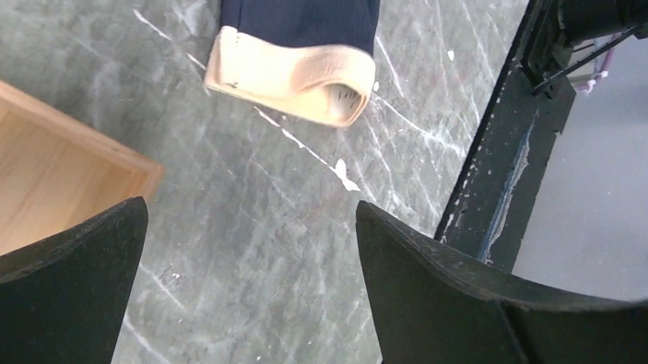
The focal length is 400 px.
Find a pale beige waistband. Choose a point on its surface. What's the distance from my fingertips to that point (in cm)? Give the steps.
Where the fingertips would meet: at (249, 209), depth ≈ 14.9 cm
Pale beige waistband: at (312, 81), depth ≈ 27.7 cm
Forward = object depth - fingertip depth = 27.7 - 14.9 = 12.8 cm
Right of the fingertips ≈ 3.8 cm
Down from the fingertips ≈ -7.4 cm
Distance = sqrt(forward^2 + right^2 + down^2) = sqrt(12.8^2 + 3.8^2 + (-7.4)^2) = 15.3 cm
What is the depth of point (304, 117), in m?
0.297
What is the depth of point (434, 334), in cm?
8.1
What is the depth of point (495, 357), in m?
0.060
